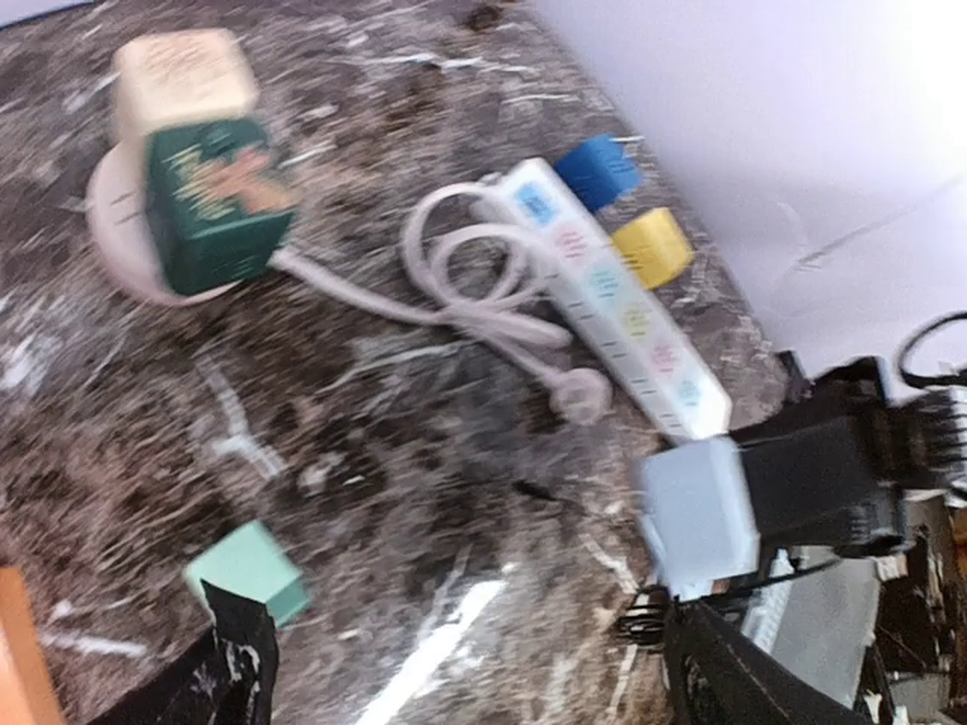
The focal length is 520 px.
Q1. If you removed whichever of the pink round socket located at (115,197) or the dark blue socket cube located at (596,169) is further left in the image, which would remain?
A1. The dark blue socket cube.

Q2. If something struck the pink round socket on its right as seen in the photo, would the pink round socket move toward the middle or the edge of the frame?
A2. The edge.

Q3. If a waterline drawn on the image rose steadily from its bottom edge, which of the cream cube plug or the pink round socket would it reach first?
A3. The pink round socket.

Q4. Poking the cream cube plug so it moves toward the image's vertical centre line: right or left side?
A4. Left.

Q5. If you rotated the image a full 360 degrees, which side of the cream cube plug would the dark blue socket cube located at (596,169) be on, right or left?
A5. Right.

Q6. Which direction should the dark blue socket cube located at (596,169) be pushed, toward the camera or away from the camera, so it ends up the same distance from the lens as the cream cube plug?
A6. Toward the camera.

